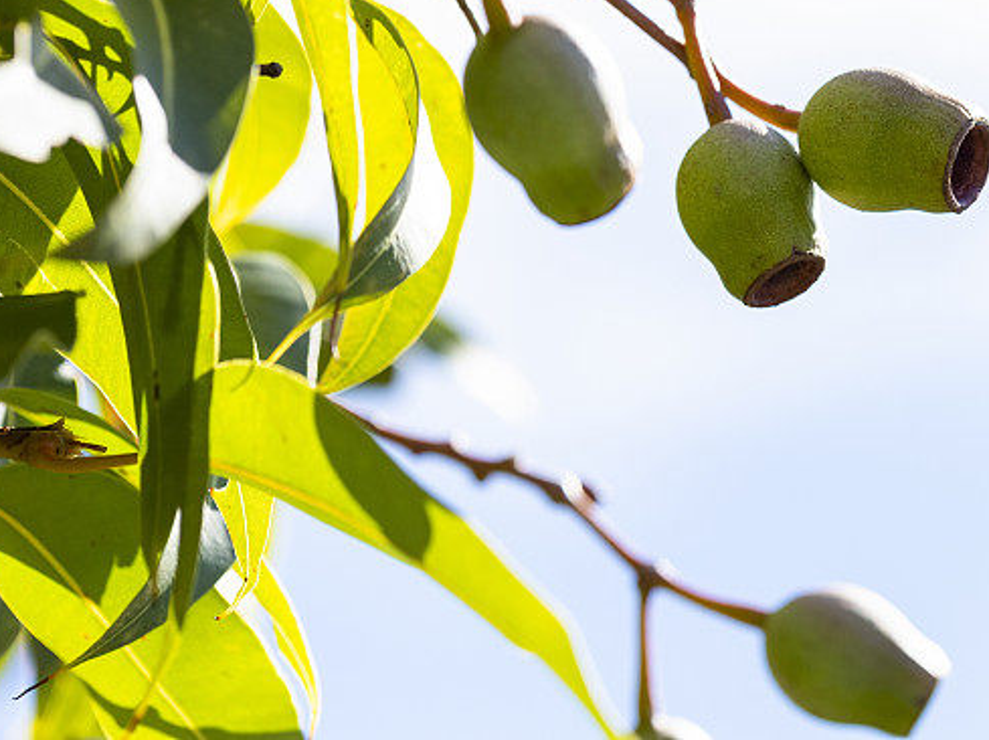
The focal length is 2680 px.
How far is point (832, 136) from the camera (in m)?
0.38
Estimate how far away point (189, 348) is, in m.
0.35
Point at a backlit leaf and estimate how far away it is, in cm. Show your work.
Pixel: (381, 506)
Opposite edges: (215, 381), (615, 732)
Apparent size = √((615 - 215)² + (732 - 381)²) = 532 px
True size ≈ 7.2 cm
Depth = focal length × true size / apparent size = 2680 × 7.2 / 532 = 36.3 cm
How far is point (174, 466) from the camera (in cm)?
34.7
